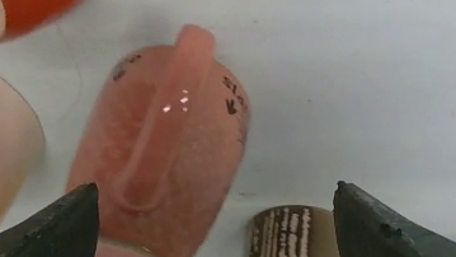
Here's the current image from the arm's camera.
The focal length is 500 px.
From the camera's view, is the gripper positioned to the right of the pale pink glossy mug near (160, 150)?

yes

Quick check: is the handle near (140, 182) within 48 mm of the gripper's aim line?

yes

Determine whether a 7 mm forward translation of the gripper leaves the fingertips short of the point level with the pale pink glossy mug near (160, 150).

yes

